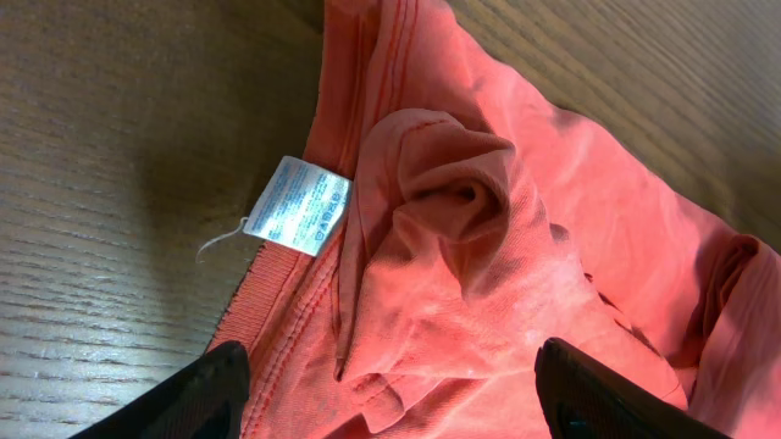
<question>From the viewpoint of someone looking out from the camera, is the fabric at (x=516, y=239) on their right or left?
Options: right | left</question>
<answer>right</answer>
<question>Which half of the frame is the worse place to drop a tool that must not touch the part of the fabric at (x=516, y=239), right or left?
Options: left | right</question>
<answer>right</answer>
